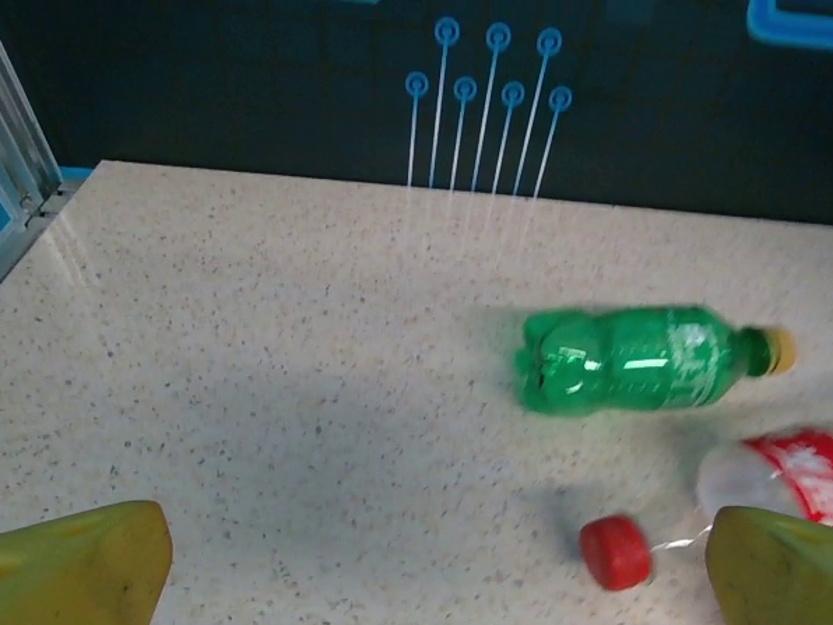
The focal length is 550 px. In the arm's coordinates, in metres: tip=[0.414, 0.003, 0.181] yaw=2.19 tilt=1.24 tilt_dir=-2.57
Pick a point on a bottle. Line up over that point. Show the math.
Bottle: at (670, 355)
Where the gripper would land: below the image
Error right in the image ≈ 0.135 m
Error up in the image ≈ 0.152 m
Image right, in the arm's axes = (cos(yaw), sin(yaw)) = (cos(2.19), sin(2.19)) = (-0.580, 0.814)
Image up, in the arm's axes = (-sin(yaw), cos(yaw)) = (-0.814, -0.580)
Move = error right · image right + error up · image up = 0.135 · (-0.580, 0.814) + 0.152 · (-0.814, -0.580) = (-0.202, 0.022) m
New position = tip + move = (0.414, 0.003) + (-0.202, 0.022) = (0.212, 0.025) m
Distance to move = √((-0.202)² + 0.022²) = 0.203 m
Lined up before moving (within 0.02 m)? 0.203 ≥ 0.02, so no
